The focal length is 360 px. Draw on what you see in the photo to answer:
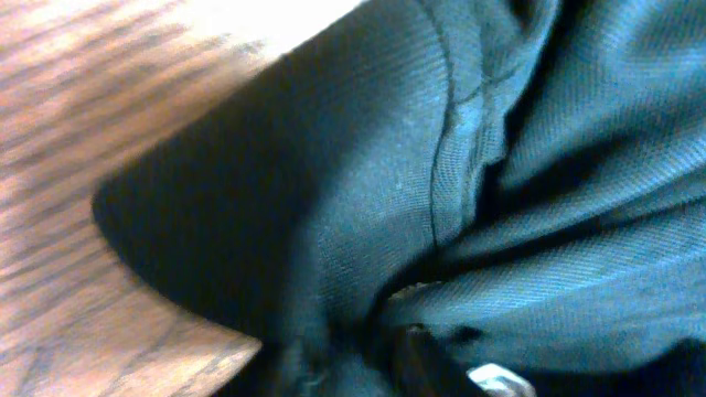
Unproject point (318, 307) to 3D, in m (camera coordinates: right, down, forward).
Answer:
(-0.009, 0.027, 0.090)

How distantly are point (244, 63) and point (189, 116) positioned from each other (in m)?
0.016

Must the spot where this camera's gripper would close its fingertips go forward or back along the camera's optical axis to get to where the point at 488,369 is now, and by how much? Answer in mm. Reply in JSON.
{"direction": "forward", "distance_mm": 17}

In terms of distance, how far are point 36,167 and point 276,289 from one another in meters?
0.054

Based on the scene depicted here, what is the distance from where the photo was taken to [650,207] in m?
0.098

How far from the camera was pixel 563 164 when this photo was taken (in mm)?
91

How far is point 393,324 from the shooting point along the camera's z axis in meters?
0.096

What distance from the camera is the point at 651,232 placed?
9.8cm

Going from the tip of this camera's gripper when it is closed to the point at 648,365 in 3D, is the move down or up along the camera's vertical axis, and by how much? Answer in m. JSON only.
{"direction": "down", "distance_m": 0.026}

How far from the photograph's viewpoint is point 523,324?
104 millimetres

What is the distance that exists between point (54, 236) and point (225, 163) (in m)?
0.039

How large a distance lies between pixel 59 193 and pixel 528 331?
0.125 meters

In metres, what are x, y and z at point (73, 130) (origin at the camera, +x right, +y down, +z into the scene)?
(-0.055, -0.013, 0.070)

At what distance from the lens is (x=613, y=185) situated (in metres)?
0.091

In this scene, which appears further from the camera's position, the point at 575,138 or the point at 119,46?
the point at 575,138

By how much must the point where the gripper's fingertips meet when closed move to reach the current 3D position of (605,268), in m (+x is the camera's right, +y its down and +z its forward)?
(0.070, -0.015, 0.003)

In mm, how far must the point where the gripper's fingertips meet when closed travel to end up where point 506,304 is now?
42

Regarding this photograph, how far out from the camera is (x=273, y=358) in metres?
0.065

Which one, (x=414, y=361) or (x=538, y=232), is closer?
(x=414, y=361)

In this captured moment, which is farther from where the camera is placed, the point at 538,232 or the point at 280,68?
the point at 538,232

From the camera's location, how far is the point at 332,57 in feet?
0.242

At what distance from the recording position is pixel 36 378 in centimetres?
8.3

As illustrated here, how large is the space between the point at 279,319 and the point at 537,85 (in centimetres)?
8.4

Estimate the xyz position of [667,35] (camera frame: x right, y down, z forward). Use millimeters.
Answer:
(75, -39, 85)

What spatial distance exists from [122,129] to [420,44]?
0.208 ft
